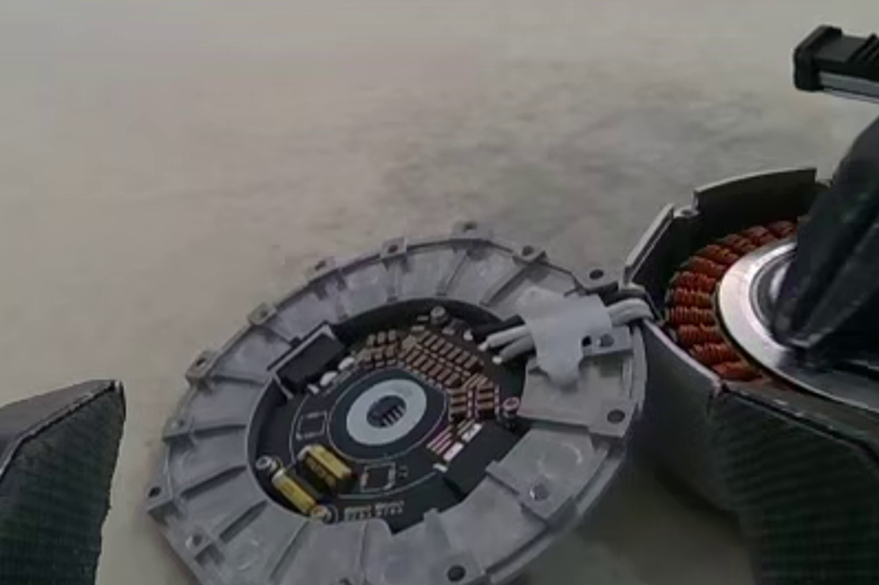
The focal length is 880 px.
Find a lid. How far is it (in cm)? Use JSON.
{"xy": [369, 466], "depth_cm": 15.8}
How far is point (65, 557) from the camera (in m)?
0.084
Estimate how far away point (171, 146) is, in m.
0.323
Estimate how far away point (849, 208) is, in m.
0.148
